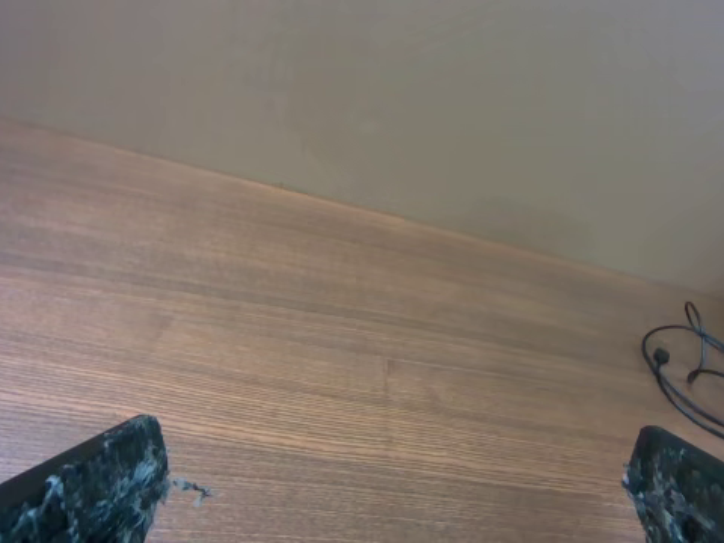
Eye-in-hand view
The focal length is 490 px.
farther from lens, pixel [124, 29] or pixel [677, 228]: Pixel [677, 228]
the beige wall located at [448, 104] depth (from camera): 55.6 cm
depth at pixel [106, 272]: 38.6 cm
